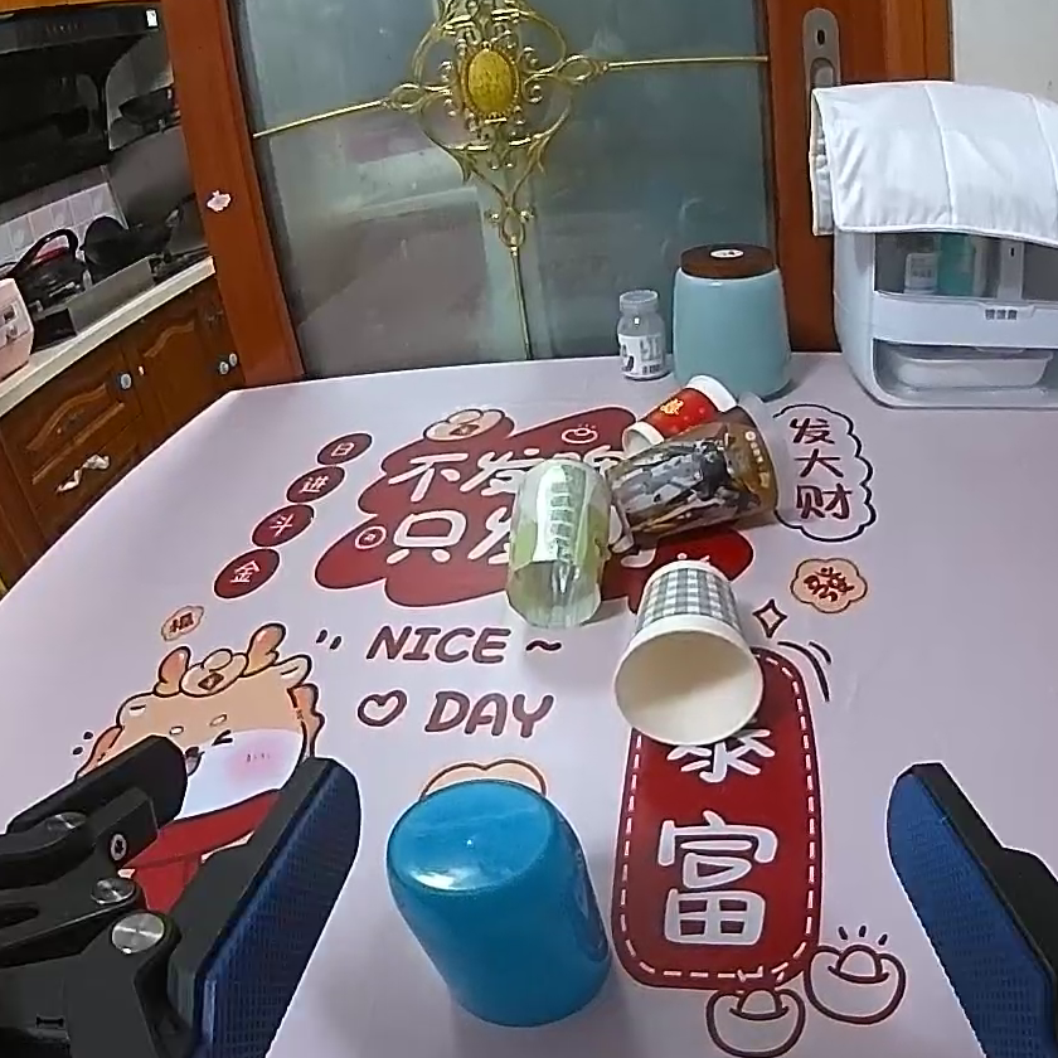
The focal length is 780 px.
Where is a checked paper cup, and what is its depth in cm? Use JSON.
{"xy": [689, 648], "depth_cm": 37.3}
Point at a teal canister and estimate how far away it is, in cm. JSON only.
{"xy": [728, 326], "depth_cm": 66.9}
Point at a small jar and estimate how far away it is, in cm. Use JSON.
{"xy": [642, 333], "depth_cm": 75.6}
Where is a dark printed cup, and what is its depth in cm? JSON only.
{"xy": [697, 477], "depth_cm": 50.7}
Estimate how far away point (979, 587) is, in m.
0.472
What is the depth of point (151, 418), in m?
1.649
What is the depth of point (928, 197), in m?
0.538
